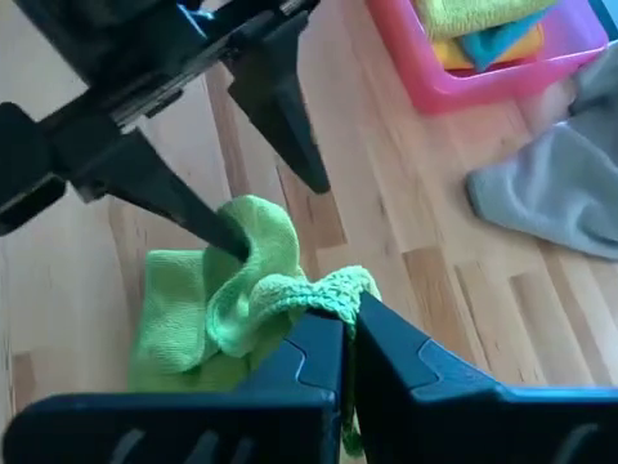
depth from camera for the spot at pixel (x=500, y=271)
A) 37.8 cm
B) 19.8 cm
A
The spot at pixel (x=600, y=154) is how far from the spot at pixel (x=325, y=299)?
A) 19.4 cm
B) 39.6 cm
B
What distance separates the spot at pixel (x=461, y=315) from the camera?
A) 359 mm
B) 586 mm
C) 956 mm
A
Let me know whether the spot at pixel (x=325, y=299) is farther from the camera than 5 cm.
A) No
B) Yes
B
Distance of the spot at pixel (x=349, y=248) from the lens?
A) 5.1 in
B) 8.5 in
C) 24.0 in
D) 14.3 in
D
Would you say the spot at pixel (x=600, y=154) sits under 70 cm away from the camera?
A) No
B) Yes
B
